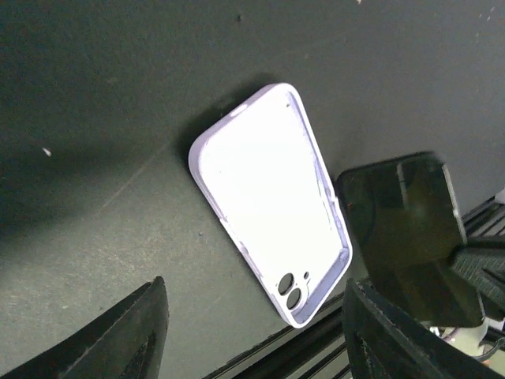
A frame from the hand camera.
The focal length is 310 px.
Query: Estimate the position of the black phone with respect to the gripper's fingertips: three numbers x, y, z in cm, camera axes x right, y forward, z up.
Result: [9.9, 11.3, 1.9]
